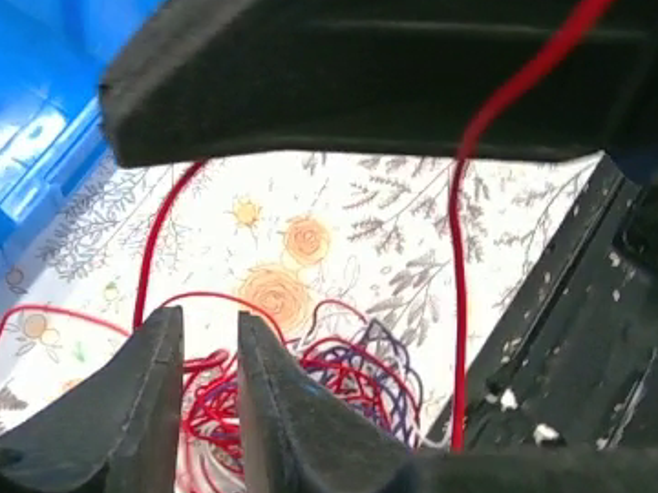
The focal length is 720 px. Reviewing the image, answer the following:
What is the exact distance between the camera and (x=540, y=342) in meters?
0.436

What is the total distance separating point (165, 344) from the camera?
0.117 meters

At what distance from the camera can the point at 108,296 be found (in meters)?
0.371

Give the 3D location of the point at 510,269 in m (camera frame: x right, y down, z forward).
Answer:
(0.105, 0.013, 0.443)

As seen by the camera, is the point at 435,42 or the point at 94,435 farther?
the point at 435,42

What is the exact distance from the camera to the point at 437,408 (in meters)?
0.400

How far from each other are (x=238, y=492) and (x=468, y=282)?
0.586 ft

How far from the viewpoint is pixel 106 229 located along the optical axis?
38.4 cm

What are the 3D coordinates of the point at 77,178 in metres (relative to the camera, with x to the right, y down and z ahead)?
(-0.130, -0.036, 0.357)

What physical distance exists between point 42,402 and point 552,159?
29.6 cm

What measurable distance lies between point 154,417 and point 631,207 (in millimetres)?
445

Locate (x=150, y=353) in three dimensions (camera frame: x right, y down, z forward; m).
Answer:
(-0.028, 0.017, 0.111)

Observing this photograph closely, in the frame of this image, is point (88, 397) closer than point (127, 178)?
Yes

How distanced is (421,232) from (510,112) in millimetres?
314

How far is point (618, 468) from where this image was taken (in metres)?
0.037

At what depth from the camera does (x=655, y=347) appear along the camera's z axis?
1.476ft

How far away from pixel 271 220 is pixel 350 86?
0.985 ft

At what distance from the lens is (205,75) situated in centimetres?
10.4

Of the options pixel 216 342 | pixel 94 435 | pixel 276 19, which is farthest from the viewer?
pixel 216 342

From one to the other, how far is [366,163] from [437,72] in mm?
327

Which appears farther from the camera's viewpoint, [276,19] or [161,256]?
[161,256]

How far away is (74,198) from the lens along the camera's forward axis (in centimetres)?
38.5

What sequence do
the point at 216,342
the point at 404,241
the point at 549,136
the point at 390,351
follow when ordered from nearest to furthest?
the point at 549,136, the point at 216,342, the point at 390,351, the point at 404,241
